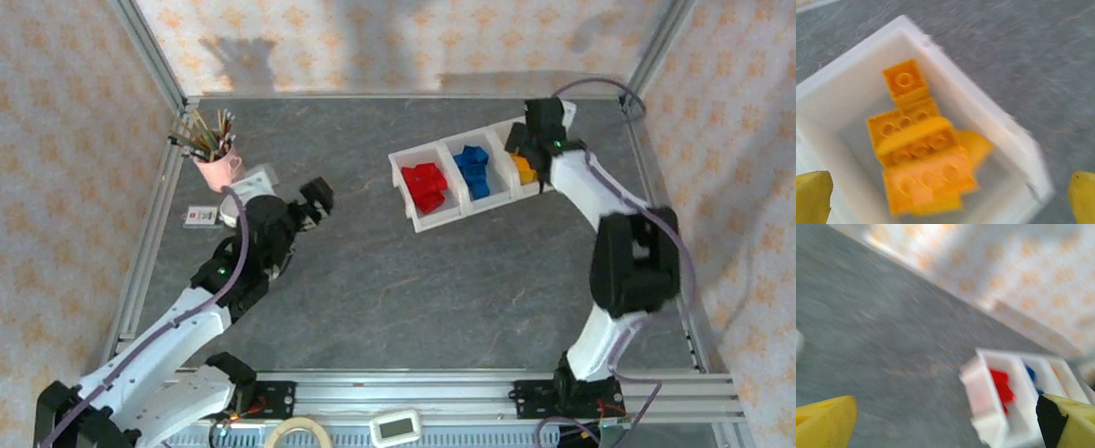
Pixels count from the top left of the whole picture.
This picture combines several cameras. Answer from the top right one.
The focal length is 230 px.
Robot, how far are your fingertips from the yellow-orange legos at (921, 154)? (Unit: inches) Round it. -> About 4in.
